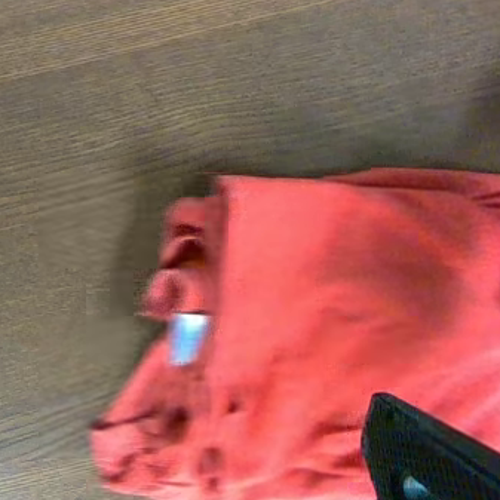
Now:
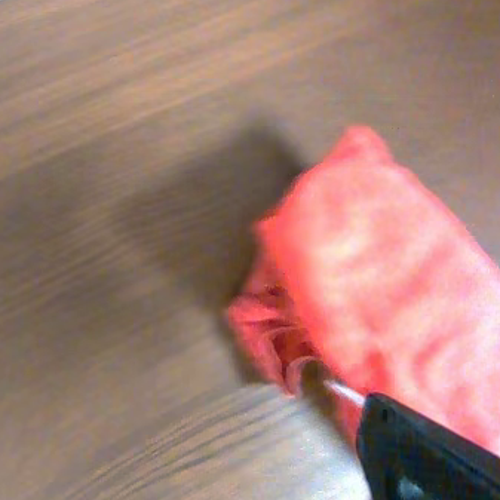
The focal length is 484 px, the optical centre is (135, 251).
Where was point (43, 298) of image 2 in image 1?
[115, 194]
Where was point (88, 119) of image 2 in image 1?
[201, 11]
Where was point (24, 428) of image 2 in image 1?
[71, 317]
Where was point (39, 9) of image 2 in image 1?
out of view
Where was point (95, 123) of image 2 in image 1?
[209, 17]
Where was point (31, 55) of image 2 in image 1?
out of view
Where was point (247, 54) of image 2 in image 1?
out of view
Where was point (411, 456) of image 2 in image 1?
on the gripper
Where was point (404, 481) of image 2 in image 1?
on the gripper
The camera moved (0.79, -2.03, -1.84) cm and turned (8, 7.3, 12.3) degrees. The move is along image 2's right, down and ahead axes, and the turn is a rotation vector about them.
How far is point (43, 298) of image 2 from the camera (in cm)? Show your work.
Same point in image 1: (115, 194)
Lens distortion: small
Corrected for the turn = (115, 194) rotated by (-8, -7.3, -12.3) degrees = (49, 273)
Parallax in y = 273 - 298 = -25 px
Pixels from centre = 273 - 251 = 22 px
Depth = (focal length · move down - pixels from centre · move ahead) / parallax = (484 · (-2.03) - 22 · (-1.84)) / (-25) = (-982.52 - (-40.48)) / (-25) = -942.04 / (-25) = 37.7 cm
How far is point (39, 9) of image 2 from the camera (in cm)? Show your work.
Same point in image 1: out of view, so can't triangulate
Estimated depth ≈ 41.1 cm
